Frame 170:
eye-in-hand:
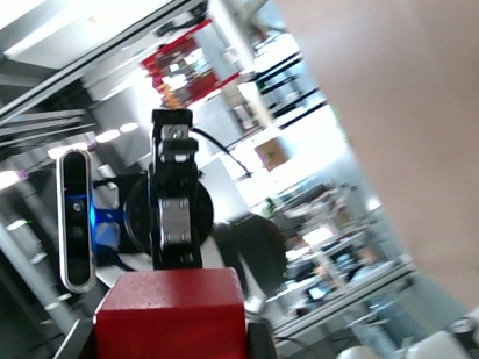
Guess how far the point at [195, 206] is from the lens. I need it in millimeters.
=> 317 mm
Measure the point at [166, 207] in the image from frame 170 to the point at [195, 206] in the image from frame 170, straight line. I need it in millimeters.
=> 31 mm
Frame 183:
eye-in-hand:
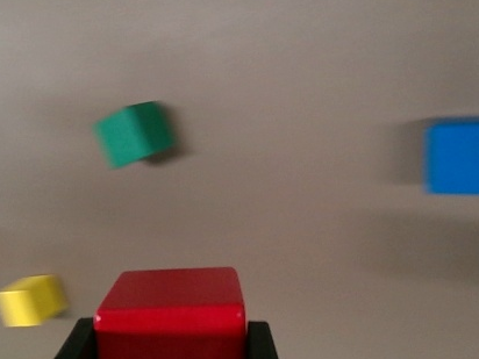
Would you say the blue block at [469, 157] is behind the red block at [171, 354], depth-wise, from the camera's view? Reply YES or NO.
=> YES
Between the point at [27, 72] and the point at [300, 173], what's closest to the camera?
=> the point at [300, 173]
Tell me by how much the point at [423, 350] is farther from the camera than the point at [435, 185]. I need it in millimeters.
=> 82 mm
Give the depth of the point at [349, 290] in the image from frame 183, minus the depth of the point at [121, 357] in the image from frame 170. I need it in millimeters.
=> 284 mm
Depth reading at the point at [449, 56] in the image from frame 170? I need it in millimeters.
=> 682 mm
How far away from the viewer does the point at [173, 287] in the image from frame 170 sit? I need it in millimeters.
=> 162 mm
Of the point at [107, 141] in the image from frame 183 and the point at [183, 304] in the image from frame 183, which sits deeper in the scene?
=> the point at [107, 141] in the image from frame 183
